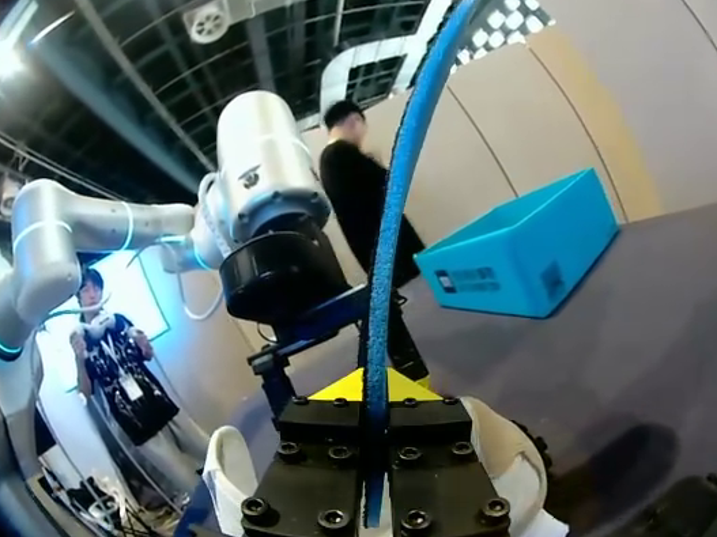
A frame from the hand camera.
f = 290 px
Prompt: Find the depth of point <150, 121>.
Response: about 11.8 feet

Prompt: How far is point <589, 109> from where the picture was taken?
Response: about 4.5 feet

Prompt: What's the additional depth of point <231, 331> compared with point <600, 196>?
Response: about 4.7 feet

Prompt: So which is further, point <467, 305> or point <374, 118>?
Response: point <374, 118>

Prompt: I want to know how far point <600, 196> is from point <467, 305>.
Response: about 1.2 feet

